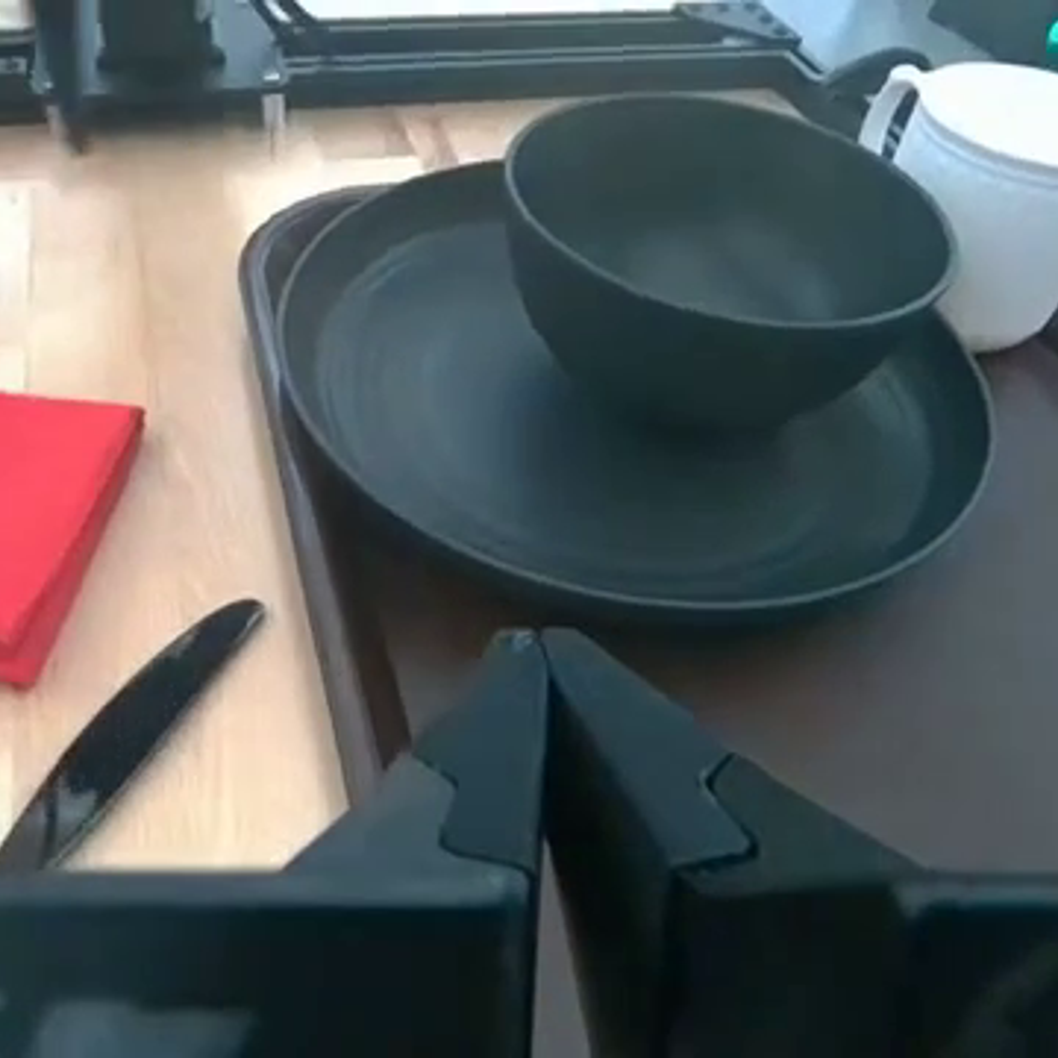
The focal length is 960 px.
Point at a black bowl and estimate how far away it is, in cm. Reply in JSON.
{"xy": [724, 251], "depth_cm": 37.0}
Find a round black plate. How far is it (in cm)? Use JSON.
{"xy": [398, 351], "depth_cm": 35.6}
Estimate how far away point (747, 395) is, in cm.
29.3
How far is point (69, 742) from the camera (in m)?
0.26
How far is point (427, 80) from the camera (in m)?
0.53
